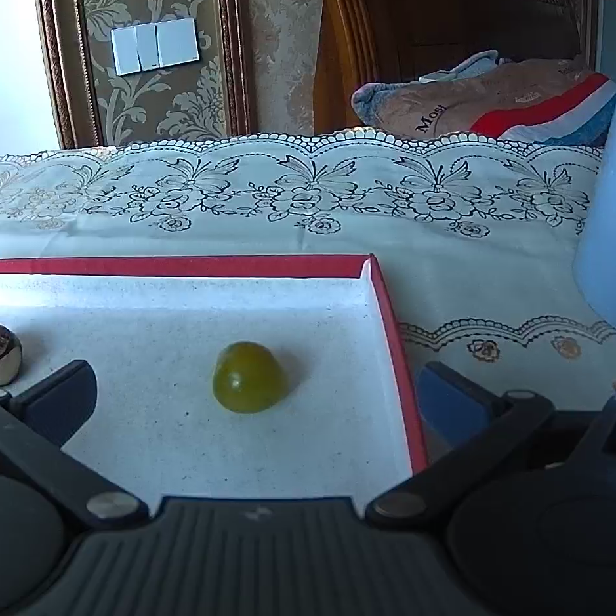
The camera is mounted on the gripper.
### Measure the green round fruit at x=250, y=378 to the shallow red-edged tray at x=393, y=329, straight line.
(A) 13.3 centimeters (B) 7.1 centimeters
B

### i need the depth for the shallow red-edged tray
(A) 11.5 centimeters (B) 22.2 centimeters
B

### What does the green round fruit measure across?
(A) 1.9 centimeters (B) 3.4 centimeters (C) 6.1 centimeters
B

